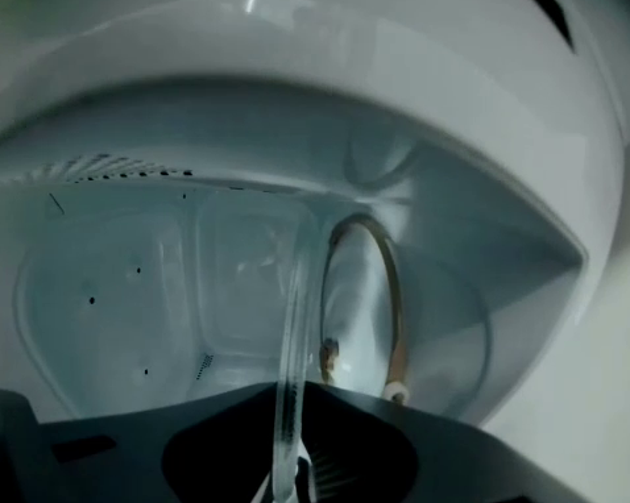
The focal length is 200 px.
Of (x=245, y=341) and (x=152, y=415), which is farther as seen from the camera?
(x=245, y=341)

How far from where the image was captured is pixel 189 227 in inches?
8.49

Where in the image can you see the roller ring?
(394, 324)

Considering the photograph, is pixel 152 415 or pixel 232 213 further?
pixel 232 213

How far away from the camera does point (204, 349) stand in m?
0.267

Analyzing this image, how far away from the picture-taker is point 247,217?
23.8 cm

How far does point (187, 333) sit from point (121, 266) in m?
0.140

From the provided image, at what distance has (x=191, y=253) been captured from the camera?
22.8 cm

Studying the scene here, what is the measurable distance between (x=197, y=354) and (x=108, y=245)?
8.23 inches

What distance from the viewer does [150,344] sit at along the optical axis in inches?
6.53

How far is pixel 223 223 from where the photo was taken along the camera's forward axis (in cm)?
23.5

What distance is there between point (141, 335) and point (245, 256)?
160 millimetres

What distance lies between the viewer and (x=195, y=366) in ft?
0.788

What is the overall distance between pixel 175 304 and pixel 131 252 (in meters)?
0.093

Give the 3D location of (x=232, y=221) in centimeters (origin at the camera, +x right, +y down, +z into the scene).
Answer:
(-10.2, -3.9, 23.7)

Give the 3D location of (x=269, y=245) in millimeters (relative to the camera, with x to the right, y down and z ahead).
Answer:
(-59, -8, 255)

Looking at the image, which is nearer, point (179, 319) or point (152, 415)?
point (152, 415)

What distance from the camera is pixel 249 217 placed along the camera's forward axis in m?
0.239
